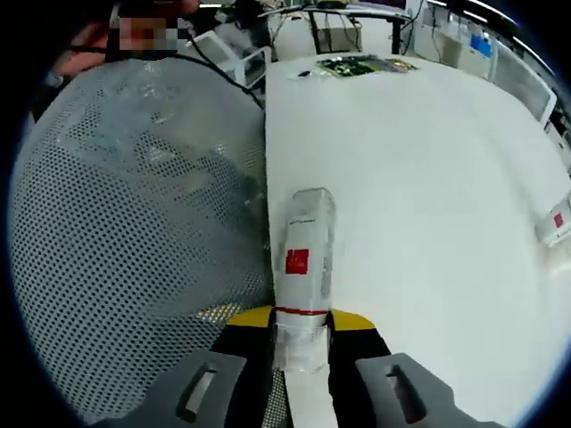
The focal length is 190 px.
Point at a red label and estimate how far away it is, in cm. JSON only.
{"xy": [298, 258], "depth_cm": 10.8}
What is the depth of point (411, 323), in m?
0.105
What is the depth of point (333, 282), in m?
0.128
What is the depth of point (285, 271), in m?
0.107
